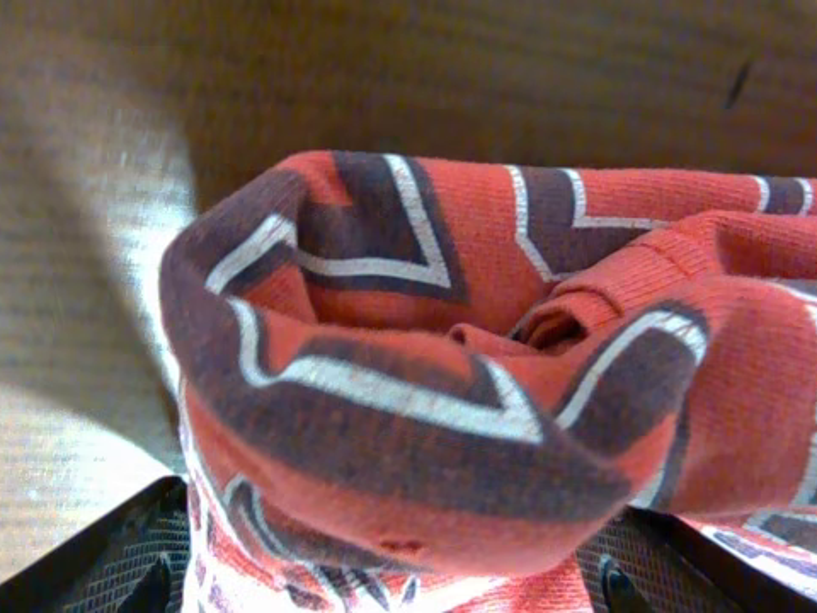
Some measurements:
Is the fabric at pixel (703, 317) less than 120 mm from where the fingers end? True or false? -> true
